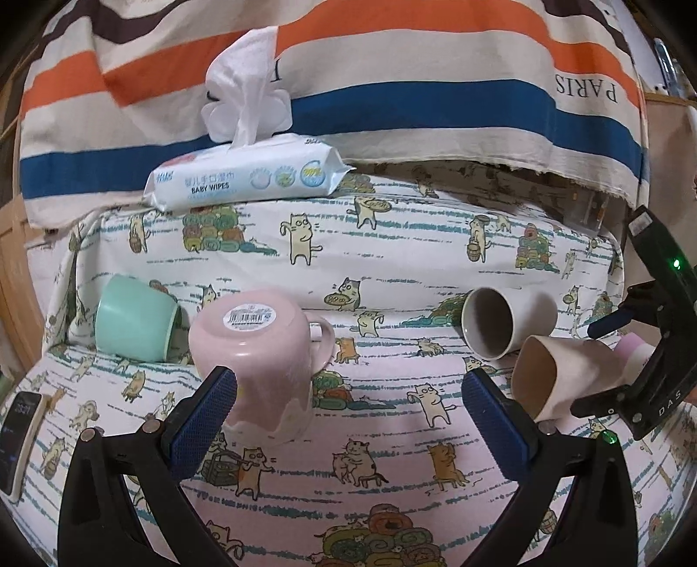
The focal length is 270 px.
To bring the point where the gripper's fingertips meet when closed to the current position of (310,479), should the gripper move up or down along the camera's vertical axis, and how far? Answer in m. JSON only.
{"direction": "down", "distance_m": 0.093}

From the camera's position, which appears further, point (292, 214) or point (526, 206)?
point (526, 206)

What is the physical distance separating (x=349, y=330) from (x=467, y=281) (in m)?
0.15

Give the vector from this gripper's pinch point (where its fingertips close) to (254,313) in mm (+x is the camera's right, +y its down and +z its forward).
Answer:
(-60, -20, 38)

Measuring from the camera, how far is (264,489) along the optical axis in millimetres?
136

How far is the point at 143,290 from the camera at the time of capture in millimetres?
242

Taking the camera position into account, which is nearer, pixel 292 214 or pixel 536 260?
pixel 292 214

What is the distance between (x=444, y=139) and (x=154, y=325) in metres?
0.40

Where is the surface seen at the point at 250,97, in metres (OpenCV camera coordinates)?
(-0.098, -0.196, 0.205)

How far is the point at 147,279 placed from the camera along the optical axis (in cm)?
26.7

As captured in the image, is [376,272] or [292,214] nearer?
[292,214]

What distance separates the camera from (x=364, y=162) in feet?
1.09

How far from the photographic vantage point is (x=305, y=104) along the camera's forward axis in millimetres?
274

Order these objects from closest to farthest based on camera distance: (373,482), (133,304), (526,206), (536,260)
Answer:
(373,482)
(133,304)
(536,260)
(526,206)

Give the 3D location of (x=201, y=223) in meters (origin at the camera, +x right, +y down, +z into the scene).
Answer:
(-0.154, -0.073, 0.249)

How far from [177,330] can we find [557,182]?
740mm

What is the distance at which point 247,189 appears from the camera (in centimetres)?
23.4

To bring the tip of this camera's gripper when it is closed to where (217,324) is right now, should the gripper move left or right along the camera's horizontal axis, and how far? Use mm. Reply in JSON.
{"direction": "left", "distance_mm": 81}

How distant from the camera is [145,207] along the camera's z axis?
0.25 meters

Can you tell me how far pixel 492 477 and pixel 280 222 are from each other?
0.29 metres

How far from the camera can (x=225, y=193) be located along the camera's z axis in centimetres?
23.2

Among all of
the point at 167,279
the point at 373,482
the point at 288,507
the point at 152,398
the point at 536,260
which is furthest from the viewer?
the point at 536,260

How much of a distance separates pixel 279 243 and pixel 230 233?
0.184 feet

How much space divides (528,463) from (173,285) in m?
0.35

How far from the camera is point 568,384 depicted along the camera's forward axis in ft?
0.49

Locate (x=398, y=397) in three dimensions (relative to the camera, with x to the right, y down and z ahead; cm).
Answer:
(4.6, 9.5, 22.4)

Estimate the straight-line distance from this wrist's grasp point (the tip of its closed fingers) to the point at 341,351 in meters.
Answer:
0.15
